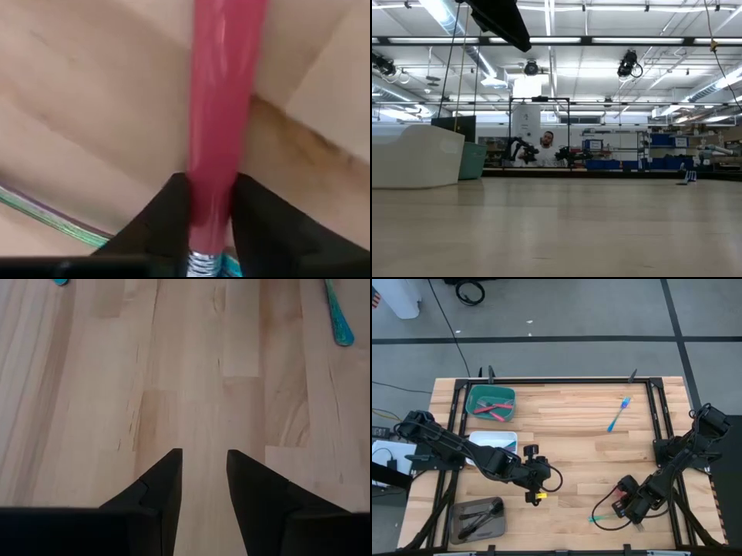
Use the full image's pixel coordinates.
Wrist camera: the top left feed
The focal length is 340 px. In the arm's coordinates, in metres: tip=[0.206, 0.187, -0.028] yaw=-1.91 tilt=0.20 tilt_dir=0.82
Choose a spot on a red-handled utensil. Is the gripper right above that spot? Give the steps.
Red-handled utensil: at (227, 71)
Where the gripper would land: (215, 184)
Error right in the picture ≈ 0.003 m
Error up in the picture ≈ 0.038 m
Picture right, in the arm's axes = (cos(yaw), sin(yaw)) = (cos(-1.91), sin(-1.91)) = (-0.333, -0.943)
Picture up, in the arm's axes = (-sin(yaw), cos(yaw)) = (0.943, -0.333)
Move = error right × picture right + error up × picture up = 0.003 × (-0.333, -0.943) + 0.038 × (0.943, -0.333) = (0.035, -0.015) m
Goal = tip + move = (0.206, 0.187) + (0.035, -0.015) = (0.241, 0.172) m
Distance to move = √(0.035² + (-0.015)²) = 0.038 m
Lined up (within 0.02 m)? 0.038 ≥ 0.02, so no
